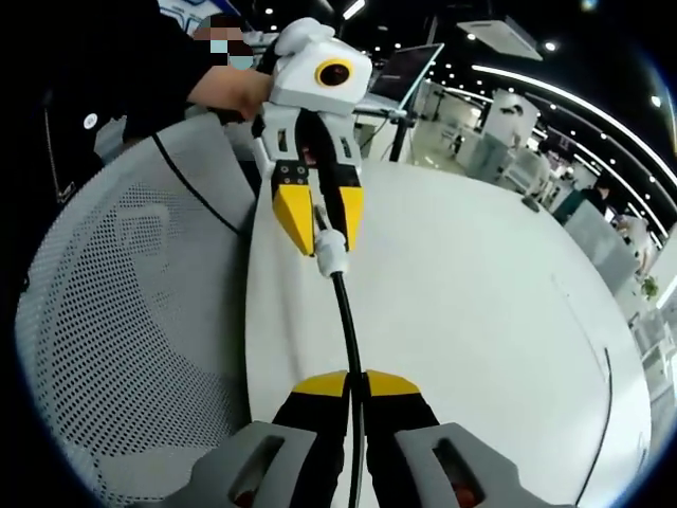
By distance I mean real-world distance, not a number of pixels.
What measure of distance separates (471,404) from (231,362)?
9.19 inches

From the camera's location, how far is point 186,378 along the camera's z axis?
4.81 inches

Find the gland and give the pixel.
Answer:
(330, 252)

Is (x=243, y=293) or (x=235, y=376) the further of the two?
(x=243, y=293)

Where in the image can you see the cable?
(348, 327)

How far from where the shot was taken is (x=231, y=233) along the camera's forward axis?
26.2cm

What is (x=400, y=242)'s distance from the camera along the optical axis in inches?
12.56

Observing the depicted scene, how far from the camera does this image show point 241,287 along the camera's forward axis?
0.786 ft

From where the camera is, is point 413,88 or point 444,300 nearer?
point 444,300

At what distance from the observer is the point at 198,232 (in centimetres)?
19.8

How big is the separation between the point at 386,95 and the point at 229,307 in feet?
2.20

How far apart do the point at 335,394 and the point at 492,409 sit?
20.0 cm

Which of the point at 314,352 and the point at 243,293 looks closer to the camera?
the point at 314,352

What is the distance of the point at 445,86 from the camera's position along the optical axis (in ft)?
12.13

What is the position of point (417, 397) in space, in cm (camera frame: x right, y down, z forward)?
(2.7, 5.2, 7.2)

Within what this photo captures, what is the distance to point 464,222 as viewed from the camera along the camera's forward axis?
409 millimetres

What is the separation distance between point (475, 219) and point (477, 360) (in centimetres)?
34.0

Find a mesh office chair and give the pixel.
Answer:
[116,318]

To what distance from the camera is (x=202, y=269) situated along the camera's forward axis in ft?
0.63

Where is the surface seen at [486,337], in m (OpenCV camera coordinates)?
(0.168, 0.091, 0.222)
